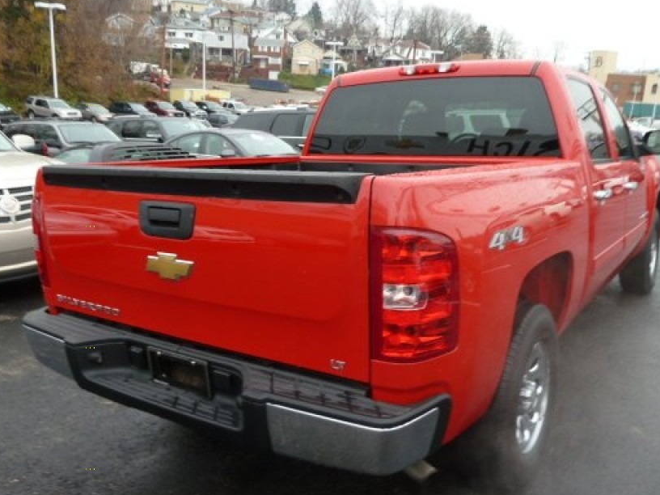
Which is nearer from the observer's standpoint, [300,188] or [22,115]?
[300,188]

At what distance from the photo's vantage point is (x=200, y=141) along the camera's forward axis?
11102mm

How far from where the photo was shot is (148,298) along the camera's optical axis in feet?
8.75

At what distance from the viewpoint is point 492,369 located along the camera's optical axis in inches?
94.7

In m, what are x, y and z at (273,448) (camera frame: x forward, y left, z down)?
(2.25, 0.20, 0.72)

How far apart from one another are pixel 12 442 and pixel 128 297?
49.5 inches

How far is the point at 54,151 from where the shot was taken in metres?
12.5

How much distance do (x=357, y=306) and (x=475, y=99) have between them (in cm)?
212

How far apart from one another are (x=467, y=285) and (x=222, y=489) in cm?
159

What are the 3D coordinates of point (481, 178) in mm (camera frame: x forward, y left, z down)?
(2351, -565, -257)

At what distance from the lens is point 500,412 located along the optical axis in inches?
99.8

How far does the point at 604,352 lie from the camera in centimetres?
464

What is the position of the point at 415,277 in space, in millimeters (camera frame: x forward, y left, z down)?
(2035, -275, 95)

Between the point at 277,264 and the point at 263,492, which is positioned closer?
the point at 277,264

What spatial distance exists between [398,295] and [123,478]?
1.80 metres

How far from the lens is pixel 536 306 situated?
278 cm

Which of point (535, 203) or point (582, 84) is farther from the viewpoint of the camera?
point (582, 84)

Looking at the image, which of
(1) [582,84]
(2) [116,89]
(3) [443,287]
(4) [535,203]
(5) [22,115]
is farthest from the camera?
(2) [116,89]

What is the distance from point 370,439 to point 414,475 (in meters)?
0.81

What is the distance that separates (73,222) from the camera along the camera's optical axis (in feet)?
9.27

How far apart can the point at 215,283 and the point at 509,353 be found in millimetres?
1219

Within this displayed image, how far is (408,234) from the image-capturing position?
2.01 meters

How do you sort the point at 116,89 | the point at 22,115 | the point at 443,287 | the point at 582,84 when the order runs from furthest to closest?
the point at 116,89 > the point at 22,115 > the point at 582,84 > the point at 443,287
